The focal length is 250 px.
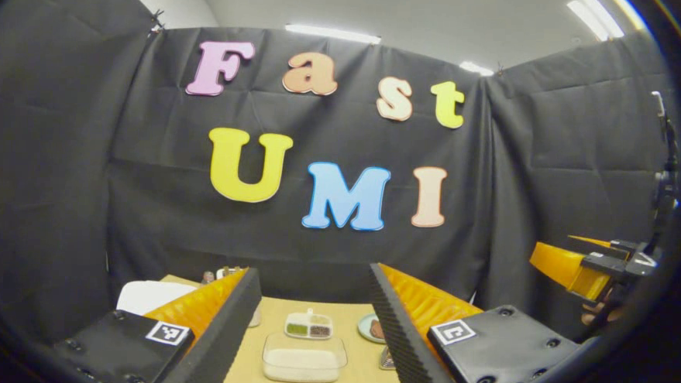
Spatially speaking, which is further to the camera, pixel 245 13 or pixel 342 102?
pixel 245 13

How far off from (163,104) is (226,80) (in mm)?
350

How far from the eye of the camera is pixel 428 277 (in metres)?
0.959

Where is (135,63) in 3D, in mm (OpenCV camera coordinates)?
(-1097, -751, 796)

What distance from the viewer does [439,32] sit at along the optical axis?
7.333 feet

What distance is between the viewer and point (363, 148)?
1.078m

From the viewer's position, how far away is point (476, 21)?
177.6 cm

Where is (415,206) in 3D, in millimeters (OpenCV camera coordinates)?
(344, 86, 1094)

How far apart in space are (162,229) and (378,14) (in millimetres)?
3186

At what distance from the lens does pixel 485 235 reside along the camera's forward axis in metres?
0.939

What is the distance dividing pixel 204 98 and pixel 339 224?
910 mm

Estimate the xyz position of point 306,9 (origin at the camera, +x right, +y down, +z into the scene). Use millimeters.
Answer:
(-357, -2528, 2233)

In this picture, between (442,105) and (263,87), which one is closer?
(263,87)

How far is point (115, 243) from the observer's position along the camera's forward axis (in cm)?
84.0

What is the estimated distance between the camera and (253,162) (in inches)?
39.34

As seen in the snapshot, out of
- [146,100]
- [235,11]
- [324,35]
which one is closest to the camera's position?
[146,100]

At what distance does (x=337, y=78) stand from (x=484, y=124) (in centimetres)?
73.8

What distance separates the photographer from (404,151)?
1.102m

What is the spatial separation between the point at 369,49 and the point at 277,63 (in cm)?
49.2

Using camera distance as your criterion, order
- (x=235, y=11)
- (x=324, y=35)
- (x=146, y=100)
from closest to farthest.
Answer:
1. (x=146, y=100)
2. (x=324, y=35)
3. (x=235, y=11)

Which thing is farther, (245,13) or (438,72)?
(245,13)

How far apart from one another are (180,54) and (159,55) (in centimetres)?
15.0

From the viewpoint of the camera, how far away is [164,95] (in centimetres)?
89.5
